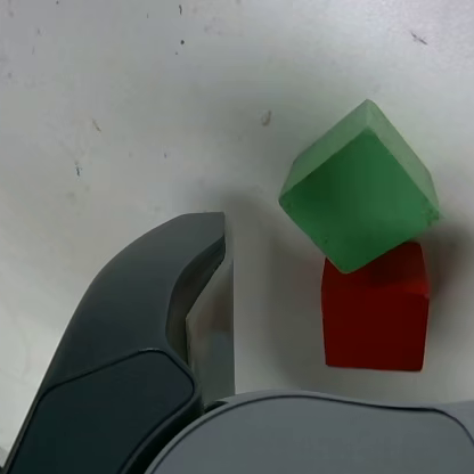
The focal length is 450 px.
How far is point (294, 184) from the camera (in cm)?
14.9
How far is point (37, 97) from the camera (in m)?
0.193
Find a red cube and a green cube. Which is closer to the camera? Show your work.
Red cube: pixel (375, 307), depth ≈ 16.6 cm
Green cube: pixel (358, 190), depth ≈ 14.3 cm
Comparison: 14.3 < 16.6
Answer: green cube
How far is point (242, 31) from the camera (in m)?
0.159
